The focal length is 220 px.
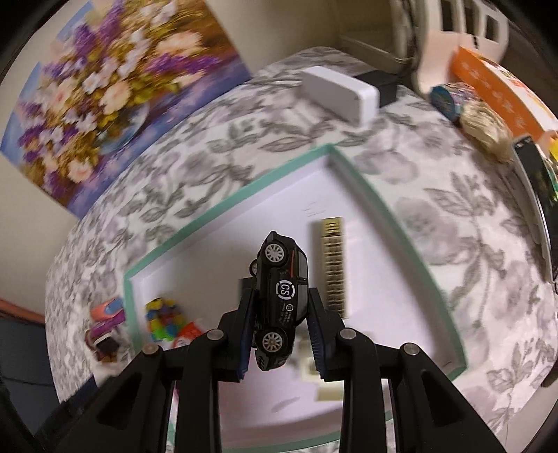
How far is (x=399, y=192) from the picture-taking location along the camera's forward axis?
0.176m

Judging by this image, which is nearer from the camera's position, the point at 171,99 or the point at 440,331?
the point at 440,331

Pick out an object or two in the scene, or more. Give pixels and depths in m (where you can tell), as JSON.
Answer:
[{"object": "orange box", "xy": [499, 91]}, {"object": "white box", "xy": [340, 92], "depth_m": 0.195}, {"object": "black toy car", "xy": [281, 300], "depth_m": 0.101}, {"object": "gold comb-like strip", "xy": [333, 265], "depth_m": 0.155}]

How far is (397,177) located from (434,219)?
5.5 centimetres

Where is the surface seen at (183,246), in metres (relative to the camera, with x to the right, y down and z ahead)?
(-0.107, 0.008, 0.225)

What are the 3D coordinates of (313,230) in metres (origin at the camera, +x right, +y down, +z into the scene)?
(0.032, -0.008, 0.190)

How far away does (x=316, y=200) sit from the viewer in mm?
198

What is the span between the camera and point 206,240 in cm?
22.4

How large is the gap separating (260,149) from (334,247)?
16.1 centimetres

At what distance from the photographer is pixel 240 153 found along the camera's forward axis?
10.09 inches

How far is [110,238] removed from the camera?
302mm

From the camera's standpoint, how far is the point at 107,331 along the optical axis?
0.213 meters

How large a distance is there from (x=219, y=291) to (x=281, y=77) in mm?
356

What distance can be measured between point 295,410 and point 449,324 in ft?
0.466

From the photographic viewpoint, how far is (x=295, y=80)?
283mm

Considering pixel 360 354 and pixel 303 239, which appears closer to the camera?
pixel 360 354

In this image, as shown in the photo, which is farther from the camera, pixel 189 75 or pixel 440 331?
pixel 189 75

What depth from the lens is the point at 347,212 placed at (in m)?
0.185
